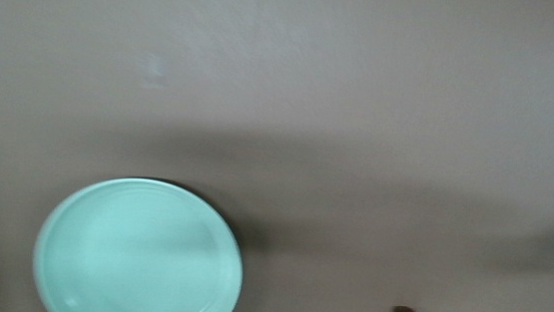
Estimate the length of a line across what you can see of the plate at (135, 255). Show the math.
Physical size ≈ 20.0 cm
Edges: (37, 240), (239, 293)
Apparent size = √((239 − 37)² + (293 − 240)²) = 209 px
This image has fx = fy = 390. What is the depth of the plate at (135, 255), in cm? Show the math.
Distance = focal length × physical size ÷ apparent size = 390 × 20.0 ÷ 209 = 37.3 cm
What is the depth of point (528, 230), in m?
0.429
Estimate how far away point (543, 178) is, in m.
0.414
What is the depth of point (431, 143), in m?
0.395
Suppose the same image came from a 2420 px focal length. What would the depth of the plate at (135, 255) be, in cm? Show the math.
Distance = focal length × physical size ÷ apparent size = 2420 × 20.0 ÷ 209 = 231.6 cm
